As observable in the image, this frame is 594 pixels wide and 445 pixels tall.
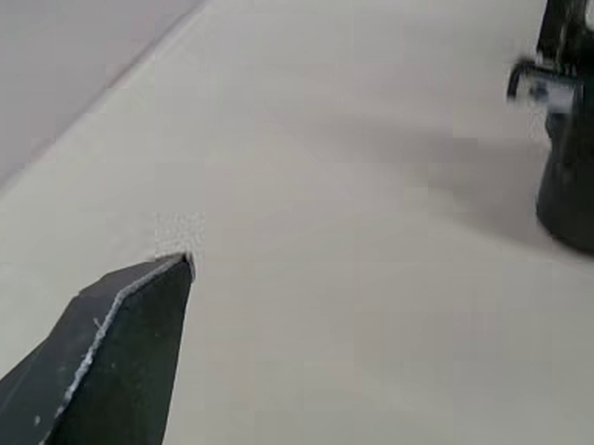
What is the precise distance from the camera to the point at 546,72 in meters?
0.186

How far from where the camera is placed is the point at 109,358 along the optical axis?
0.230 ft

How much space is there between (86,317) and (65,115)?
260 mm

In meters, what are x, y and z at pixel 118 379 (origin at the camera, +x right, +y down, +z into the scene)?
(-0.021, 0.018, 0.072)

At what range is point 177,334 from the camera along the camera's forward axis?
92mm

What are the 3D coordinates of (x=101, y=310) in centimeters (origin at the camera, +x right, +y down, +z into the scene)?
(-2.3, 1.0, 7.4)

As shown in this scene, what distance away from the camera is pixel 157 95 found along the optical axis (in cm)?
31.7

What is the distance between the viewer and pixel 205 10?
1.258 ft

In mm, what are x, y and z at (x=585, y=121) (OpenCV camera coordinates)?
(88, -31, 179)

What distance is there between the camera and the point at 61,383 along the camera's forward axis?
0.065 metres

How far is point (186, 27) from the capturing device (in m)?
0.369

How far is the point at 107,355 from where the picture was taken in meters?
0.070

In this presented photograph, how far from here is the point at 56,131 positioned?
11.82 inches
